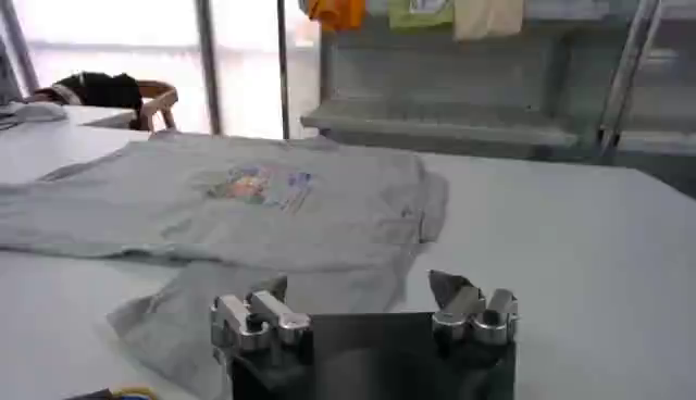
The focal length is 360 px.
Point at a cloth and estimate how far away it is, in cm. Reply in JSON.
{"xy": [486, 19], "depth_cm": 104.0}
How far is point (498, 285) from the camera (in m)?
0.33
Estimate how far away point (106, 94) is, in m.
1.77
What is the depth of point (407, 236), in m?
0.40
